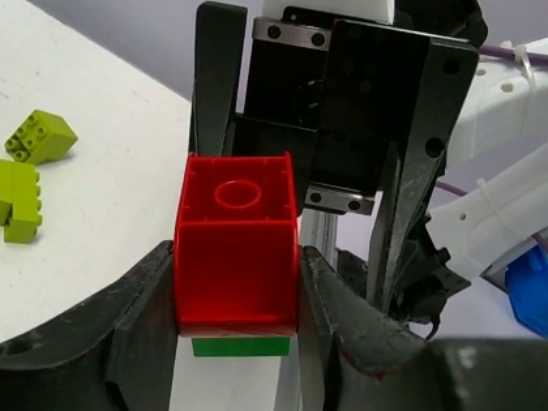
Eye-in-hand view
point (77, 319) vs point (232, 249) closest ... Point (77, 319)
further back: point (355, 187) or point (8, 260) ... Point (8, 260)
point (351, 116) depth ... 235 millimetres
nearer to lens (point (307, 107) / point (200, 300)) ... Point (200, 300)
